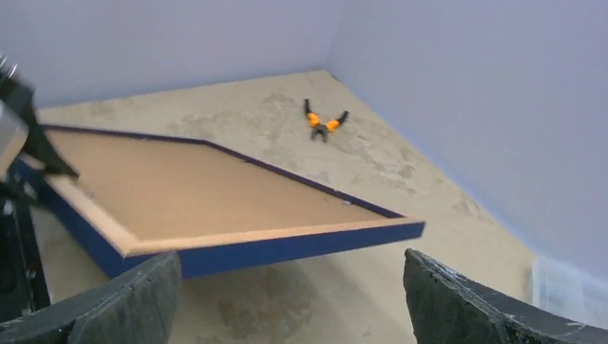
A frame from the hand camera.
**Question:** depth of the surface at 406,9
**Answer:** 81.1 cm.

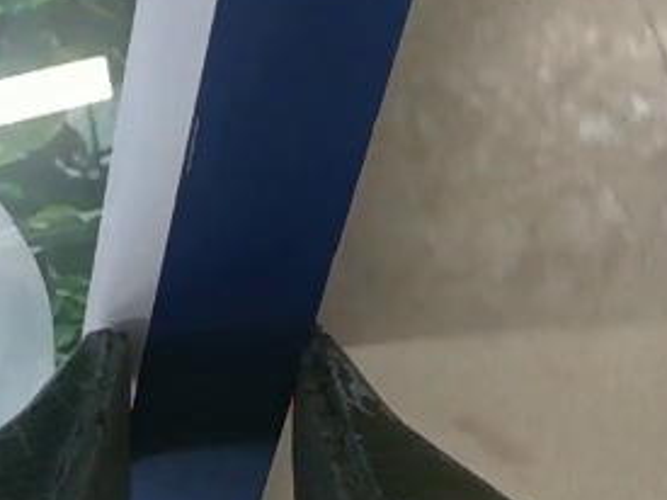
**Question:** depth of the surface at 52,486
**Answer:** 8.7 cm.

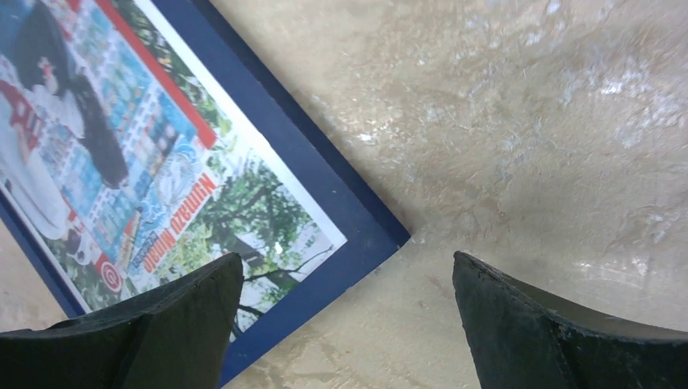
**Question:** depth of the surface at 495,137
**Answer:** 15.9 cm.

